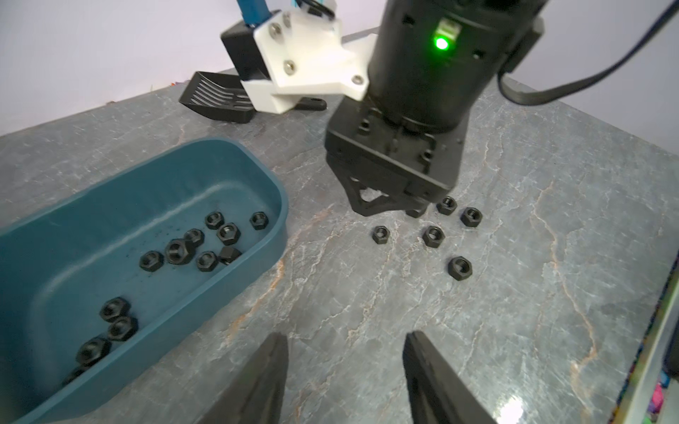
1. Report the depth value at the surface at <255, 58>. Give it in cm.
Around 14 cm.
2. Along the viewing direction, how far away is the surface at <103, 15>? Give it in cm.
Around 37 cm.
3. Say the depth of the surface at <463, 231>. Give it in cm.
Around 29 cm.
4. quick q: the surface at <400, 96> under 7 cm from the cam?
Nope.
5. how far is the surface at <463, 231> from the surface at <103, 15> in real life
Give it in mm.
Around 616 mm.
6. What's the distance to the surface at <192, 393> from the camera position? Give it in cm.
Around 19 cm.
